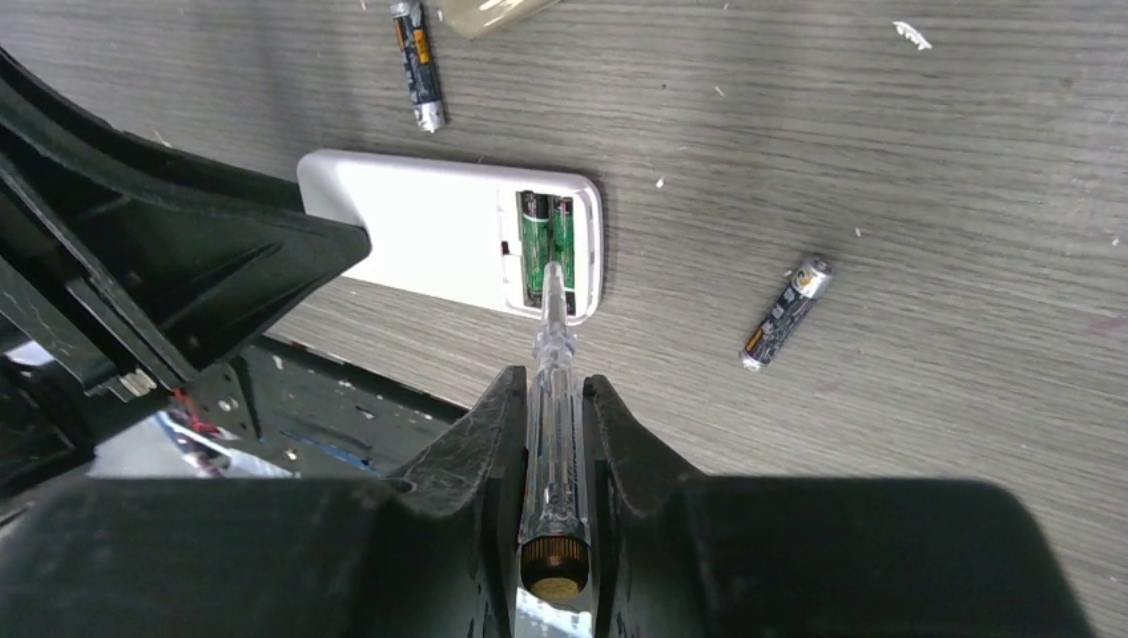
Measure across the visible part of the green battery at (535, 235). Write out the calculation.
True span ≈ 4.2 cm
Opposite edges: (533, 192), (540, 302)
Apparent span = sqrt((540 - 533)^2 + (302 - 192)^2) = 110 px
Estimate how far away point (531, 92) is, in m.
0.193
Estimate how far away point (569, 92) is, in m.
0.187
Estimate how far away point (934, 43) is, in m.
0.139
